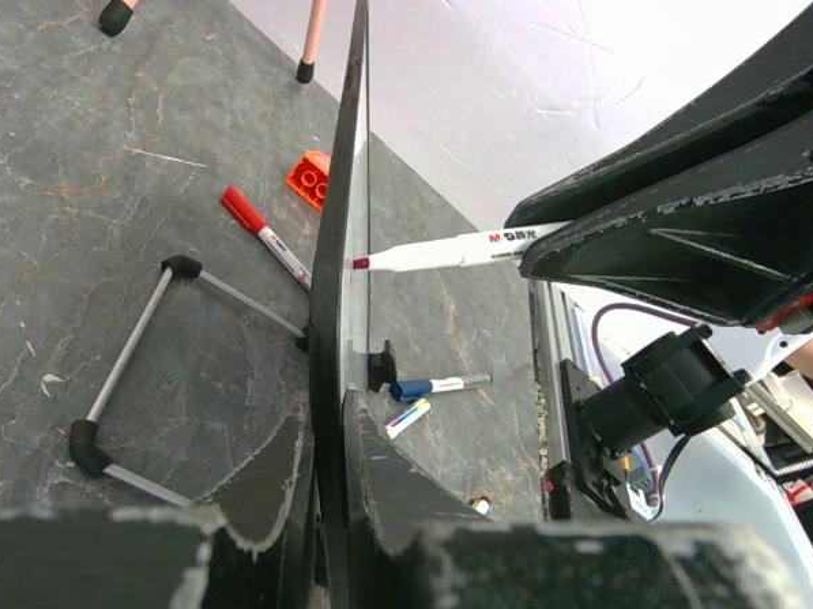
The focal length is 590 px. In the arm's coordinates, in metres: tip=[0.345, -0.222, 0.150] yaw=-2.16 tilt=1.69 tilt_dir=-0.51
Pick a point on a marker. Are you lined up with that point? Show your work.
Marker: pixel (477, 248)
Going straight down, the gripper lands at: (127, 601)
Offset right in the image ≈ 0.030 m
Offset up in the image ≈ 0.052 m
Image right, in the arm's axes = (cos(yaw), sin(yaw)) = (cos(-2.16), sin(-2.16)) = (-0.556, -0.831)
Image up, in the arm's axes = (-sin(yaw), cos(yaw)) = (0.831, -0.556)
Move = offset right × image right + offset up × image up = 0.030 × (-0.556, -0.831) + 0.052 × (0.831, -0.556) = (0.027, -0.054) m
Goal = tip + move = (0.345, -0.222) + (0.027, -0.054) = (0.372, -0.276) m
Length of the move = √(0.027² + (-0.054)²) = 0.060 m
Lined up (within 0.02 m)? 0.060 ≥ 0.02, so no
